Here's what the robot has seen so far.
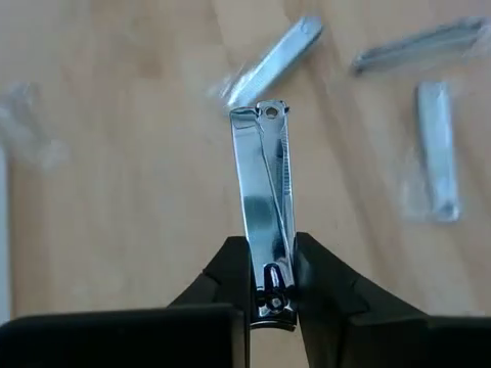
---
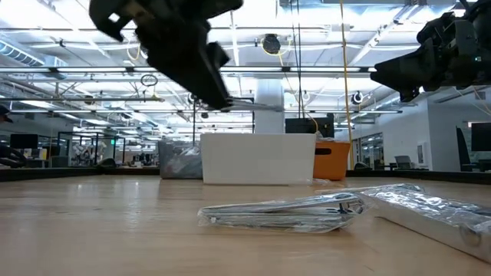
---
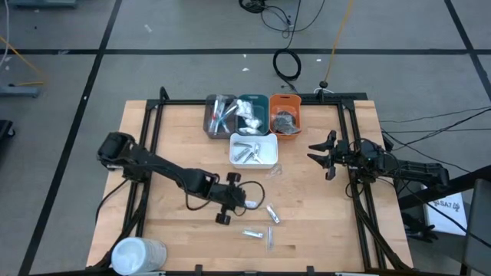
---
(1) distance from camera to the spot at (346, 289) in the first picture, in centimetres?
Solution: Approximately 6.9 centimetres
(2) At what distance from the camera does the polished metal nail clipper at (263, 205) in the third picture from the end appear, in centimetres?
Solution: Approximately 10.0 centimetres
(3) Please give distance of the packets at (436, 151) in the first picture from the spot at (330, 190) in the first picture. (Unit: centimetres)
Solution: Approximately 6.3 centimetres
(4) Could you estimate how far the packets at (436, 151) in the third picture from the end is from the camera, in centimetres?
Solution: Approximately 18.8 centimetres
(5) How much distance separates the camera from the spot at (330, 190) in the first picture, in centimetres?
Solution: Approximately 19.7 centimetres
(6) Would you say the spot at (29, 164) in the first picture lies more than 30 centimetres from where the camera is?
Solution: Nope
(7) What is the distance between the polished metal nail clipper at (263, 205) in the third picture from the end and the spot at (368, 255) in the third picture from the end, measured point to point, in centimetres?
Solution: Approximately 11.1 centimetres
